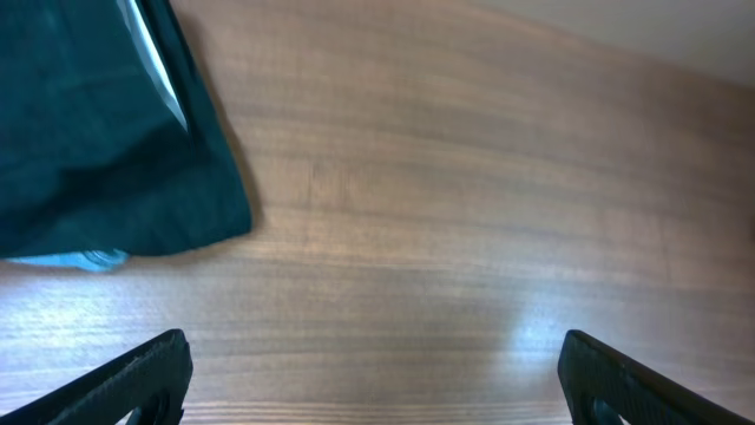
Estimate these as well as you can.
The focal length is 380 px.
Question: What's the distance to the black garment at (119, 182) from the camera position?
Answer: 27.4 cm

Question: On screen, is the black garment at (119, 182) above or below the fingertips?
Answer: above

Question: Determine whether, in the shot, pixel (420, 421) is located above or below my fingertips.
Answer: below

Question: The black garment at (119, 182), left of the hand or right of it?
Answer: left

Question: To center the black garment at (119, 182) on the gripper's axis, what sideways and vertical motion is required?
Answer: left: 18.7 cm; down: 2.8 cm

